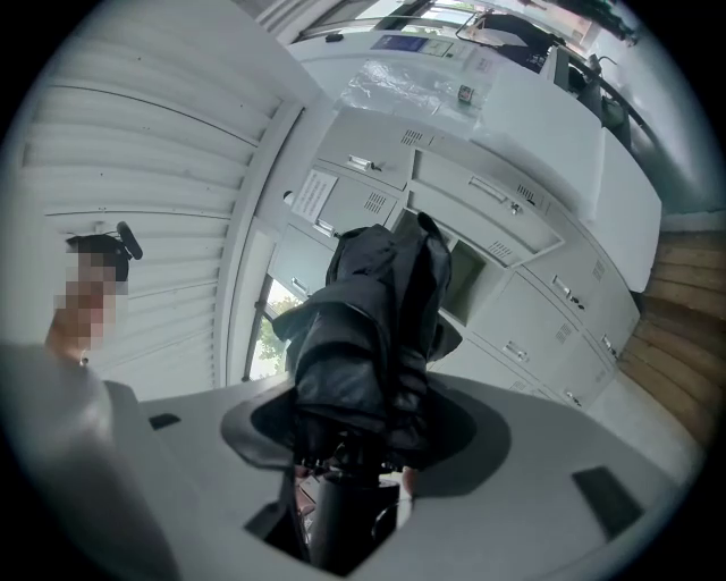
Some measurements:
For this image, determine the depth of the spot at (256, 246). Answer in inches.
Approx. 59.1 inches
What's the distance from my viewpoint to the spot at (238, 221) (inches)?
Approx. 51.7 inches
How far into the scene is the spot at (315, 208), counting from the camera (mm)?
Approx. 669 millimetres
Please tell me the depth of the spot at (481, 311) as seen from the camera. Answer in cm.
Approx. 52.6 centimetres
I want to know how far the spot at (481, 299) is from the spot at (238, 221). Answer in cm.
Approx. 186.2 centimetres
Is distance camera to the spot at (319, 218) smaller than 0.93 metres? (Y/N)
Y
